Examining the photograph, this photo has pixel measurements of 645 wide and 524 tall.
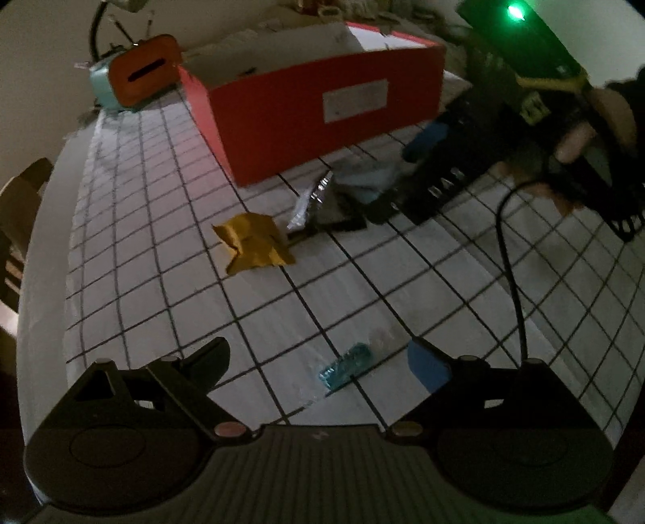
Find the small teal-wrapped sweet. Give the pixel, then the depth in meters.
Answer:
(347, 365), 0.170 meters

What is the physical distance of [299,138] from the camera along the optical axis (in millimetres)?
276

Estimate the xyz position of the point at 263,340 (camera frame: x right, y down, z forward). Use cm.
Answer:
(-3.7, 4.8, 19.4)

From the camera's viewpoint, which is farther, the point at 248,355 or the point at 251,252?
the point at 251,252

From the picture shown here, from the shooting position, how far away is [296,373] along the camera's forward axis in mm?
179

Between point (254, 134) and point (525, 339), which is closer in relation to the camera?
point (525, 339)

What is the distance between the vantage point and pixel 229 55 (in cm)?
33.7

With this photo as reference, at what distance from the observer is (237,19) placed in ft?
2.571

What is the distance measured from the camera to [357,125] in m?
0.297

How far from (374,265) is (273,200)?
0.379 feet

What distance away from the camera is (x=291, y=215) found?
0.852ft

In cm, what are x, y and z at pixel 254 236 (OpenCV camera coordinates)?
(-4.7, -2.3, 21.7)

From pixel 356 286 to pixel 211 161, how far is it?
0.789ft

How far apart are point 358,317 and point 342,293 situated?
0.022 metres

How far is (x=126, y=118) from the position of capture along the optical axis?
497mm

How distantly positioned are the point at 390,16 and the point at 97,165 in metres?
1.018

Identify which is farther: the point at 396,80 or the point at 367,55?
the point at 396,80

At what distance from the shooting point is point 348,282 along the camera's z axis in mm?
215
